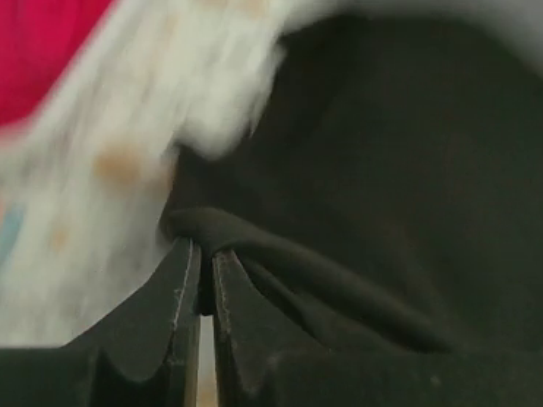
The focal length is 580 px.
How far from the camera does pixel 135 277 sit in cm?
42.4

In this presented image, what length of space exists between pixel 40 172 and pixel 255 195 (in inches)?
7.00

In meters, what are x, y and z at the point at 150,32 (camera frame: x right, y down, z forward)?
(-0.112, -0.157, 0.516)

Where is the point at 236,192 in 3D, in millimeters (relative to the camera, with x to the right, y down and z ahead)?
(-23, -7, 371)

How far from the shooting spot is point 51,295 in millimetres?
399

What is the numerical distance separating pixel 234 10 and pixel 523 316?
36.8cm

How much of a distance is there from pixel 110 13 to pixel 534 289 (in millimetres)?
360

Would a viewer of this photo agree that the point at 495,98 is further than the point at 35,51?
Yes

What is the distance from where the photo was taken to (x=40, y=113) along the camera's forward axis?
1.248ft

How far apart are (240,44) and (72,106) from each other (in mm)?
209

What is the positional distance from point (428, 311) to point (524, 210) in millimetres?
123

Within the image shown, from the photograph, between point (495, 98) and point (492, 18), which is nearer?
point (495, 98)

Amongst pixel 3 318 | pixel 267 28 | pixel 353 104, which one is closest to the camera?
pixel 3 318

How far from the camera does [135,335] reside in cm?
8.3

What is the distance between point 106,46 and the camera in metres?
0.414

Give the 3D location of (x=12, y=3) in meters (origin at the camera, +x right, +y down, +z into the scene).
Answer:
(-0.195, -0.151, 0.408)

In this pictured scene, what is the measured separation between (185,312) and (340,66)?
1.281ft

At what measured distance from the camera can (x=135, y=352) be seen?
0.077 metres

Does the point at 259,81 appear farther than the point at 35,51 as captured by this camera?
Yes

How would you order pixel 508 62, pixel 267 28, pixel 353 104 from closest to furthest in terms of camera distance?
pixel 353 104, pixel 508 62, pixel 267 28

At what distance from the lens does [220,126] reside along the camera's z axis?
50.0 centimetres

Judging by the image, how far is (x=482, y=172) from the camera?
435mm

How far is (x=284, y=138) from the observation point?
41.8 cm
